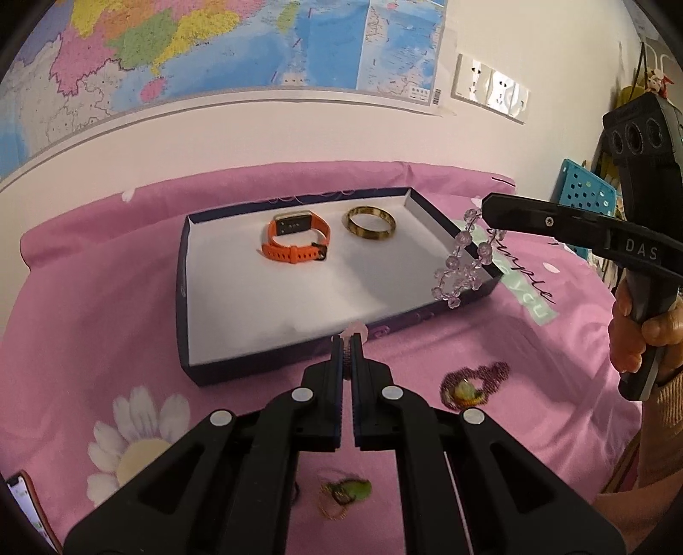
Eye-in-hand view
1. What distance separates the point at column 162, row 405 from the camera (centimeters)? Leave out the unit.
13.5
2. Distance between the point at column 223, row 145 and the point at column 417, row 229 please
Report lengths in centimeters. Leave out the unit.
28.4
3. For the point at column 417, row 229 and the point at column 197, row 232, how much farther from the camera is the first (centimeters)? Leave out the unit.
7.4
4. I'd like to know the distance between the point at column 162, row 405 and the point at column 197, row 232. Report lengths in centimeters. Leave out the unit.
18.8
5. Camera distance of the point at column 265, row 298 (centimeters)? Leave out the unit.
21.8
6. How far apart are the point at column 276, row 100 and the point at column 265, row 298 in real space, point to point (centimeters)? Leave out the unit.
25.8
